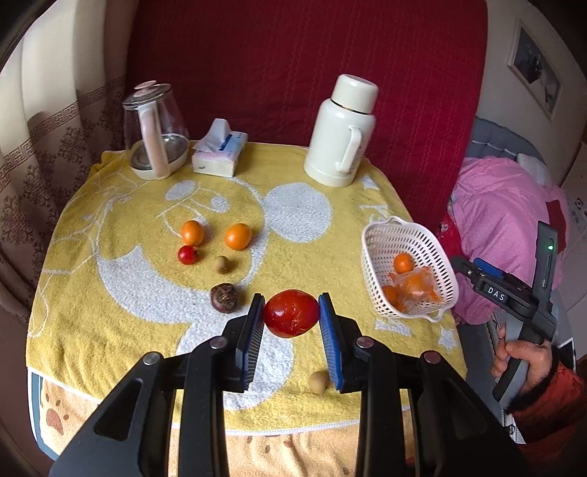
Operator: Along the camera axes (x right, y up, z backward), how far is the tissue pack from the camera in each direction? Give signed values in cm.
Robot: (-15.3, 18.6, -42.2)
